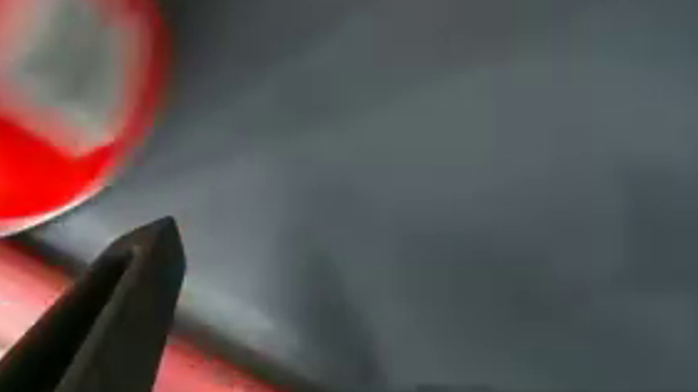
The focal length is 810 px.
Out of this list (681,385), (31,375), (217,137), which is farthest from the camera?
(217,137)

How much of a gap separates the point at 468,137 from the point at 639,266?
0.137ft

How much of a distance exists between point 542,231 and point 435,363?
0.033 metres

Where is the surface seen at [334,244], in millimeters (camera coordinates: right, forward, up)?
(-2, 161, -10)

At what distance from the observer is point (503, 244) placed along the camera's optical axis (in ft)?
0.511

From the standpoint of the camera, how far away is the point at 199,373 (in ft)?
0.516

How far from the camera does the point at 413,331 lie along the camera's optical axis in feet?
0.502

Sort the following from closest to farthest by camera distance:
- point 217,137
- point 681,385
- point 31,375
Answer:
1. point 31,375
2. point 681,385
3. point 217,137

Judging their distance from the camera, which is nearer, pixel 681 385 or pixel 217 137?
pixel 681 385

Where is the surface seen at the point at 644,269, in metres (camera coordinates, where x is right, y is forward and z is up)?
(0.056, 0.150, -0.014)

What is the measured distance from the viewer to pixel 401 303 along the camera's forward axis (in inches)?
6.10

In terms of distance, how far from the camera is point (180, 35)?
18.1cm

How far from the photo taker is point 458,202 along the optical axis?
0.160 m

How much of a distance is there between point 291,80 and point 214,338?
0.055 m

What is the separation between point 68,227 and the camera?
0.172 metres

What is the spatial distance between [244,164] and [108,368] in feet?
0.240

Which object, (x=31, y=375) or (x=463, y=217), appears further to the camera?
(x=463, y=217)

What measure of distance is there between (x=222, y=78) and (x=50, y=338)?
86mm

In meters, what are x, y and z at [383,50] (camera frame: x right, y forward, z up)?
(0.008, 0.173, 0.029)

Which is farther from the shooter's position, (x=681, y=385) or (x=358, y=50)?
(x=358, y=50)

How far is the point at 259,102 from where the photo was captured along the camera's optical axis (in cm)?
17.3

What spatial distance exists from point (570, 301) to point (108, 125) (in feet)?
0.304

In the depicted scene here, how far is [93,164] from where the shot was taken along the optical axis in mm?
161
